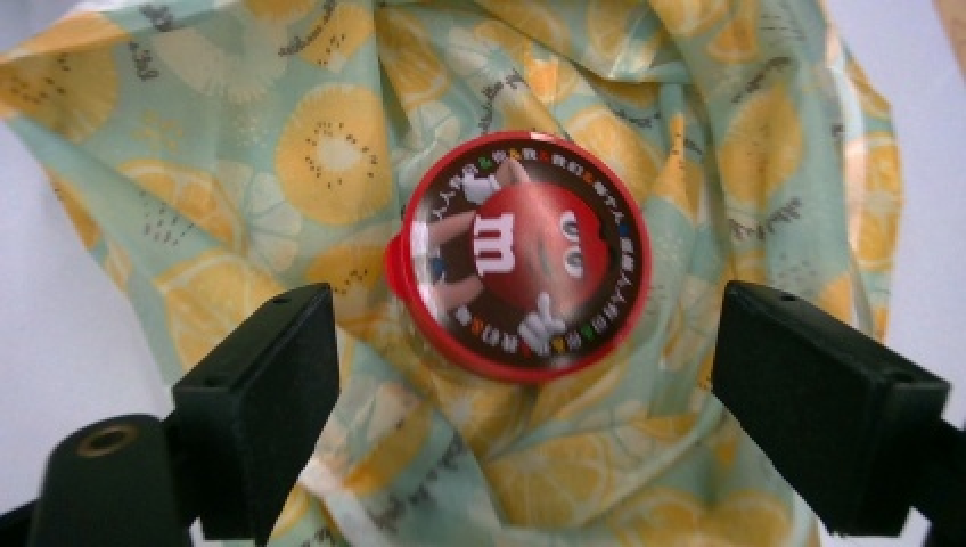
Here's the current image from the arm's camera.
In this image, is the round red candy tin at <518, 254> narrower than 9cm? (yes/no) Yes
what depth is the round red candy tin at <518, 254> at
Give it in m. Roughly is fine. 0.12
